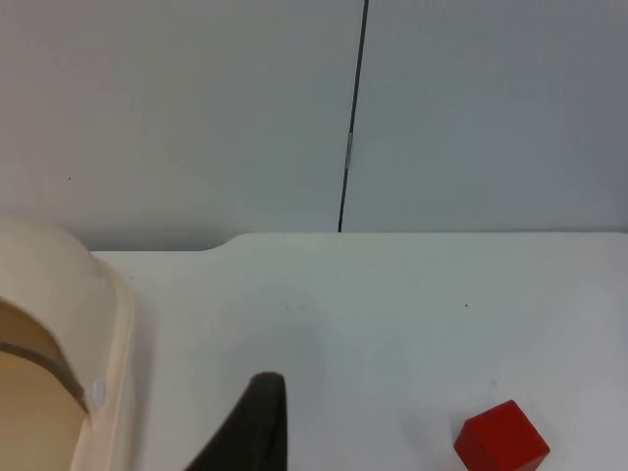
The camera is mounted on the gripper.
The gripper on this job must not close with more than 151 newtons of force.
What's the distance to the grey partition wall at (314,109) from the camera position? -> The camera is 57cm from the grey partition wall at (314,109).
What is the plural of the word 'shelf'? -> Shelves
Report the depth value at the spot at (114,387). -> Approximately 40cm.
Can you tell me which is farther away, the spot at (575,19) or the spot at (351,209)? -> Farther: the spot at (351,209)
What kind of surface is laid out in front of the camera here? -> A plain, smooth white surface
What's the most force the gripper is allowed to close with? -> It may close with at most 151 newtons.
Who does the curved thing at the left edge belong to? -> Can't tell from a photo
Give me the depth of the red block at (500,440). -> It's about 48cm away.
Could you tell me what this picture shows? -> A red block sits on a white surface in front of grey panels, with a rounded cream-coloured object at the left and a dark gripper finger poking in from below.
